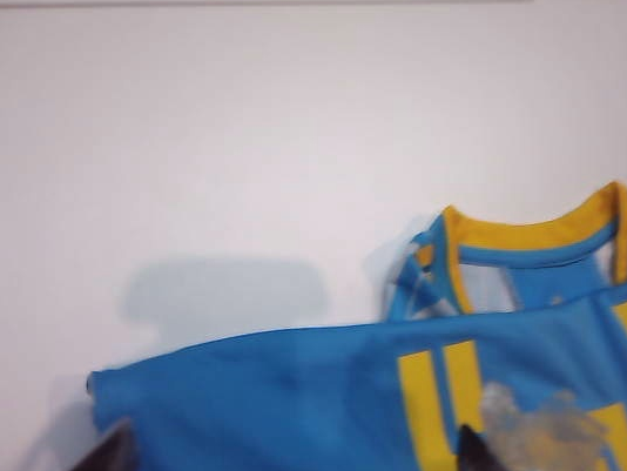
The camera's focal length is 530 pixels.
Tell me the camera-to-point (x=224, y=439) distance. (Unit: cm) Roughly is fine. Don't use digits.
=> Twenty centimetres.
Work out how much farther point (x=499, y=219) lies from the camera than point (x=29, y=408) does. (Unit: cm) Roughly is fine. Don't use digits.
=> Ten centimetres.
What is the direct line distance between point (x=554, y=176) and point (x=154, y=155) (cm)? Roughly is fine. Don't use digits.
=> Twenty-four centimetres.
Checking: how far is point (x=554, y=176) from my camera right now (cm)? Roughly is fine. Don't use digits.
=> Thirty-three centimetres.
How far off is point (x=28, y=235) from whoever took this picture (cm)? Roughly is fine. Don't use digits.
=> Twenty-three centimetres.
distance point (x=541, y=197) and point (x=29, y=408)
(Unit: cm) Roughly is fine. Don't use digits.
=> Twenty-eight centimetres.
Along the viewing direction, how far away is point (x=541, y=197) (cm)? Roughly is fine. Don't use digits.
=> Thirty-two centimetres.
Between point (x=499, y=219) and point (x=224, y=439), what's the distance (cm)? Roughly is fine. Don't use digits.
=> Nineteen centimetres.
